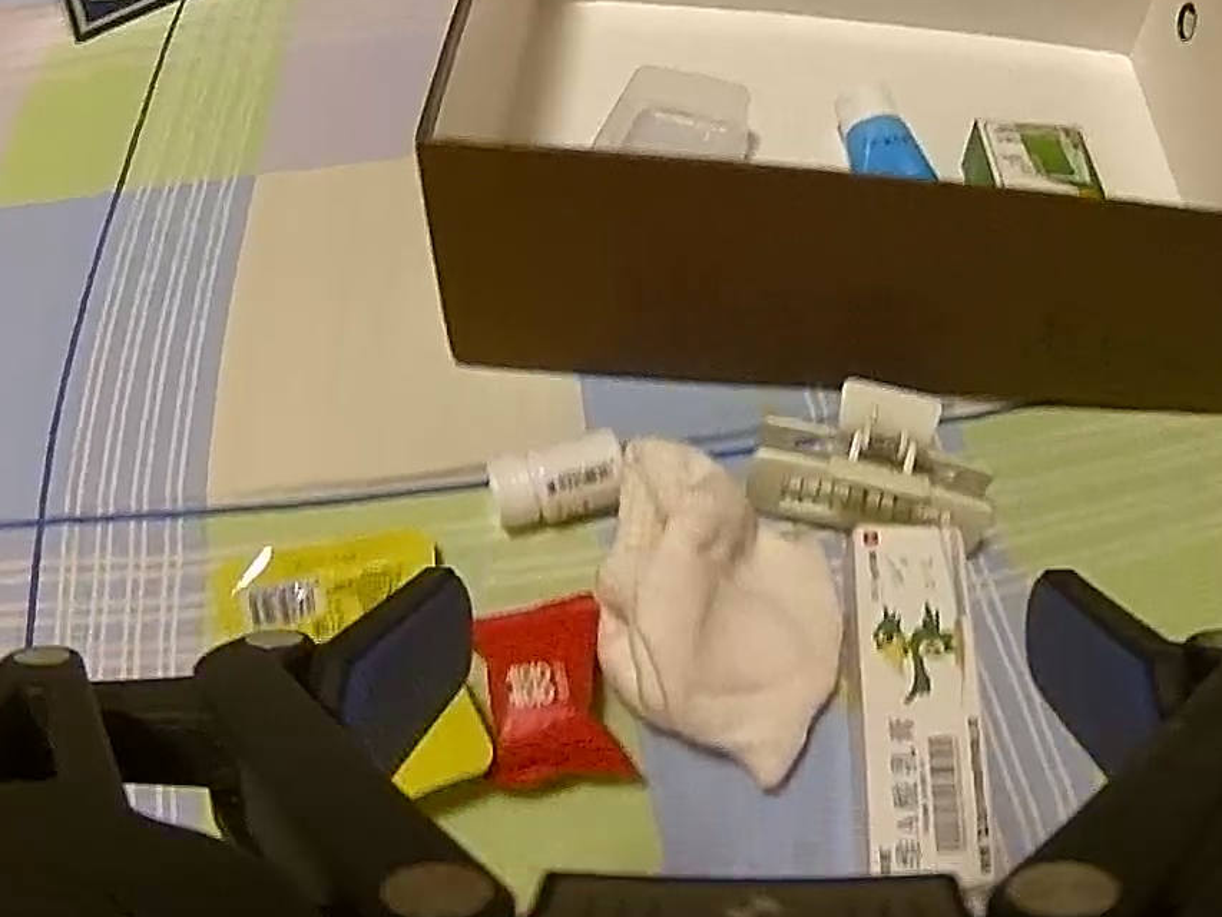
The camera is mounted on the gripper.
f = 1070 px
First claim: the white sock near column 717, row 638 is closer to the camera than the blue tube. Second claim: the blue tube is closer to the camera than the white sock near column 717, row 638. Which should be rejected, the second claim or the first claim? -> the second claim
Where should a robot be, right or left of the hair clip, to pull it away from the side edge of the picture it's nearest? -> left
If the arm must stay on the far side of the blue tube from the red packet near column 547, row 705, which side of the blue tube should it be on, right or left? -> right
